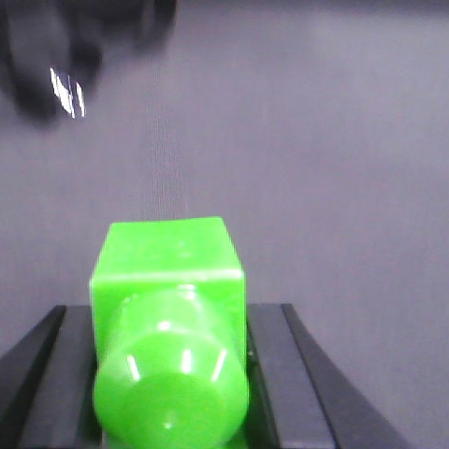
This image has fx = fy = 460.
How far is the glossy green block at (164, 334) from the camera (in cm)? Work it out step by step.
Real span ≈ 3.1 cm
Edge pixels: (96, 336), (245, 332)
Span in the image = sqrt((245 - 96)^2 + (336 - 332)^2) = 149 px
Distance from the camera = focal length * real span / span in the image = 460 * 3.1 / 149 = 9.6 cm
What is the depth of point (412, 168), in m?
0.50
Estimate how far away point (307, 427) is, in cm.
7.4
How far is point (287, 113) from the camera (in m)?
0.56
